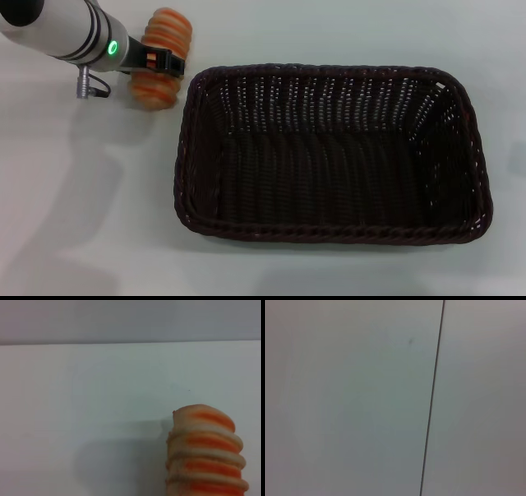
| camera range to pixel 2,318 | 27 cm |
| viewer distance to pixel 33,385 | 28 cm |
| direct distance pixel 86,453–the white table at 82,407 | 5 cm |
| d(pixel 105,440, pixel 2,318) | 16 cm |
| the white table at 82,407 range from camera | 26 cm |
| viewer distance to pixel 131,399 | 27 cm |
